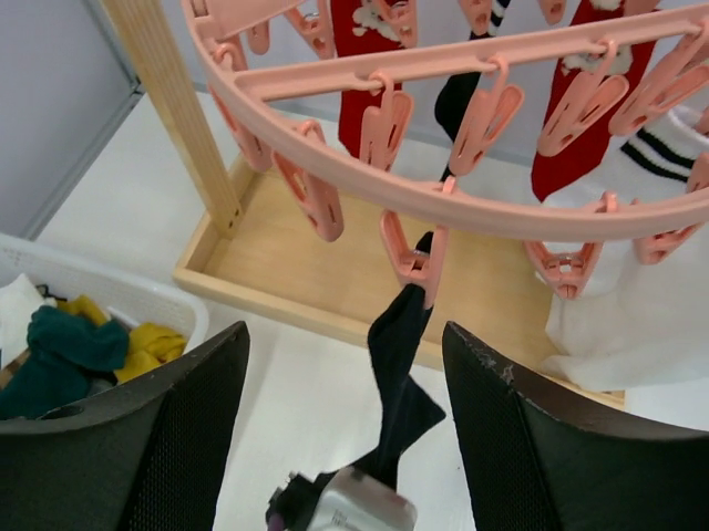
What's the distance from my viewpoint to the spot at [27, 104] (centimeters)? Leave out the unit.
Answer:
65.1
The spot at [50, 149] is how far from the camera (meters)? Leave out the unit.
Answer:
0.708
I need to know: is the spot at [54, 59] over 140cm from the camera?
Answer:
nope
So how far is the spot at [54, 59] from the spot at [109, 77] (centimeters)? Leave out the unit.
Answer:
11.3
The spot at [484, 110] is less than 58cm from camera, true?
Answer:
yep
